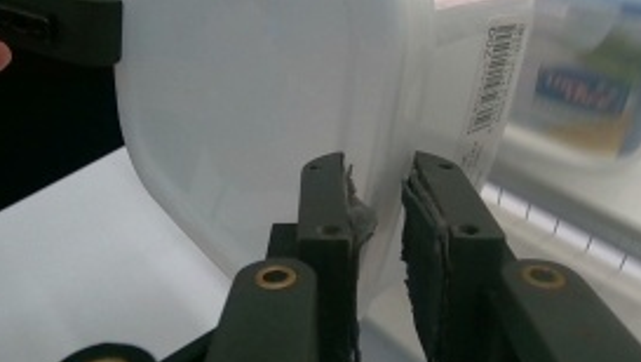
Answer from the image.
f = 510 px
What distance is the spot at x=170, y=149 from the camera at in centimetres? 17.5cm
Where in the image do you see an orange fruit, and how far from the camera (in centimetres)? I can't see the orange fruit here.
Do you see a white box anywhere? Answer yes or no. yes
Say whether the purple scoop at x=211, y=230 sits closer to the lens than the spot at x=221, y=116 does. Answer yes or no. I can't spot any purple scoop.
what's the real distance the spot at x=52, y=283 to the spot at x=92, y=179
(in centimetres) 13.6cm
